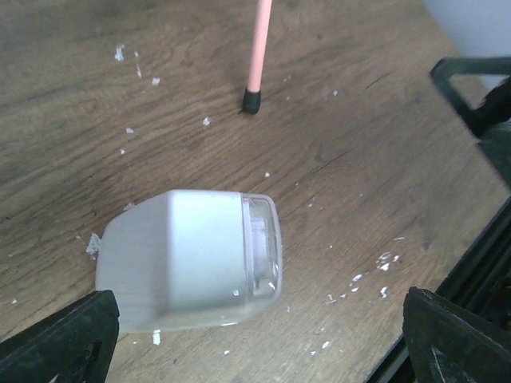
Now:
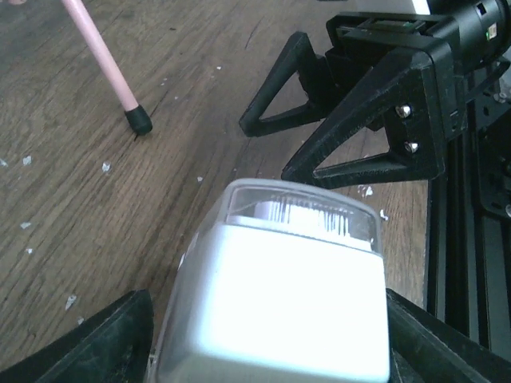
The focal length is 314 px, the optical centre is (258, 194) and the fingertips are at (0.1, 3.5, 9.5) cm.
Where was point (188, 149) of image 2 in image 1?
[272, 146]
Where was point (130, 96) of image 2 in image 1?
[258, 82]
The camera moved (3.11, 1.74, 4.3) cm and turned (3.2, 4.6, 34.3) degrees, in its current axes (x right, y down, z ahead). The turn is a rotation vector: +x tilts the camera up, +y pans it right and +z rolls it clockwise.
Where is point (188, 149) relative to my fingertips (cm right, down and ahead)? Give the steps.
Match in image 1: (272, 146)
Lens distortion: small
Corrected for the turn = (272, 146) rotated by (-3.2, -4.6, -34.3) degrees = (224, 170)
Disparity in x = 224 − 188 = 36 px
Pixels from centre = 224 − 258 = -34 px
Depth = (focal length × move right − pixels from centre × move ahead) ÷ disparity = (314 × 3.11 − (-34) × 4.3) ÷ 36 = (976.54 − (-146.2)) ÷ 36 = 1122.74 ÷ 36 = 31.2 cm
Right of the camera = (x − centre x) × depth ÷ focal length = (188 − 258) × 31.2 ÷ 314 = -7.0 cm
Down from the camera = (y − centre y) × depth ÷ focal length = (149 − 194) × 31.2 ÷ 314 = -4.5 cm
Offset = (right, down, depth) − fingertips = (-7.0, -4.5, 31.2) − (0.1, 3.5, 9.5) = (-7.1, -8.0, 21.7) cm
Would closing now pinch that exact spot? no
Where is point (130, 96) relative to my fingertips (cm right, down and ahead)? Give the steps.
Match in image 1: (258, 82)
Lens distortion: small
Corrected for the turn = (258, 82) rotated by (-3.2, -4.6, -34.3) degrees = (177, 126)
Disparity in x = 177 − 130 = 47 px
Pixels from centre = 177 − 258 = -81 px
Depth = (focal length × move right − pixels from centre × move ahead) ÷ disparity = (314 × 3.11 − (-81) × 4.3) ÷ 47 = (976.54 − (-348.3)) ÷ 47 = 1324.84 ÷ 47 = 28.2 cm
Right of the camera = (x − centre x) × depth ÷ focal length = (130 − 258) × 28.2 ÷ 314 = -11.5 cm
Down from the camera = (y − centre y) × depth ÷ focal length = (96 − 194) × 28.2 ÷ 314 = -8.8 cm
Offset = (right, down, depth) − fingertips = (-11.5, -8.8, 28.2) − (0.1, 3.5, 9.5) = (-11.6, -12.3, 18.7) cm
Would closing now pinch that exact spot? no
